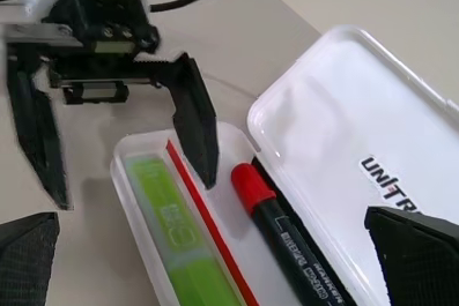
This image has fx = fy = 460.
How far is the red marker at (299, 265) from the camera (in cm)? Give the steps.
Physical size ≈ 1.8 cm
Opposite edges: (285, 275), (314, 256)
Apparent size = sqrt((314 - 285)^2 + (275 - 256)^2) = 35 px
Depth = focal length * physical size / apparent size = 460 * 1.8 / 35 = 23.7 cm
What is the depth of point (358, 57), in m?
0.253
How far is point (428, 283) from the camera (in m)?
0.078
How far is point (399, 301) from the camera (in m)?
0.090
